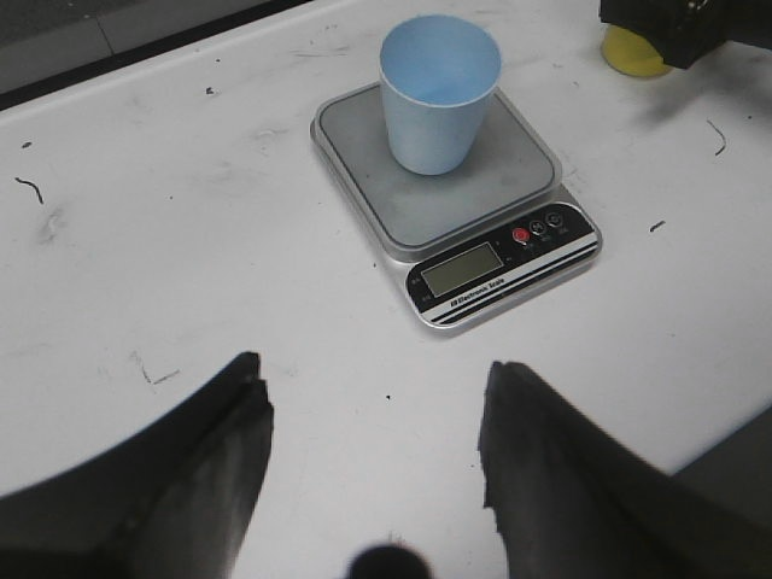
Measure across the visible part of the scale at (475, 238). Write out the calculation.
Physical span ≈ 14.4 cm
Edges: (371, 233), (538, 138)
Span in pixels = √((538 - 371)² + (233 - 138)²) = 192 px
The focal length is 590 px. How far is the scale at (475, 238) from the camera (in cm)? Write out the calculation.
Distance = focal length × physical span / span in pixels = 590 × 14.4 / 192 = 44.2 cm
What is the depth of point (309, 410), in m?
0.373
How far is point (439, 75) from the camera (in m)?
0.395
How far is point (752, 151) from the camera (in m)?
0.482
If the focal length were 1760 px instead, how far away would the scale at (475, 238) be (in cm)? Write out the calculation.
Distance = focal length × physical span / span in pixels = 1760 × 14.4 / 192 = 132.0 cm
